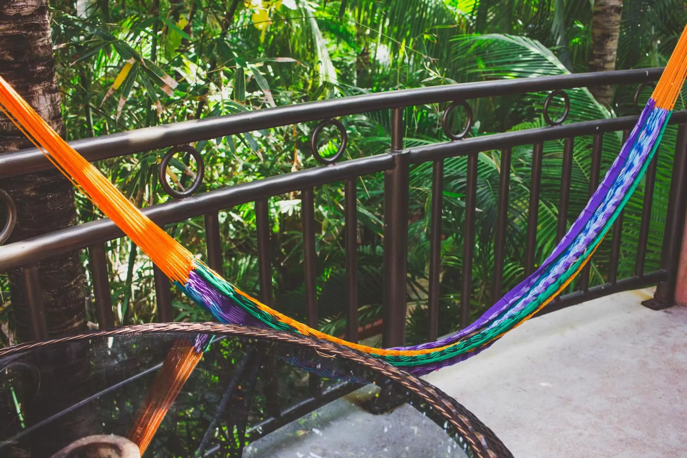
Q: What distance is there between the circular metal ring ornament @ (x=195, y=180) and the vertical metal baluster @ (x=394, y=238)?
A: ~0.63 m
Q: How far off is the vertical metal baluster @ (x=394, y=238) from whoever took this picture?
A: ~2.62 m
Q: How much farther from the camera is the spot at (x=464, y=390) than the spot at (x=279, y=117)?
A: ~0.45 m
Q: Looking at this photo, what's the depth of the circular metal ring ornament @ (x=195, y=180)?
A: ~2.21 m
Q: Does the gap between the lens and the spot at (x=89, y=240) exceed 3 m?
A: no
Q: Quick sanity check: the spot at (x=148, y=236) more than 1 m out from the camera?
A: yes
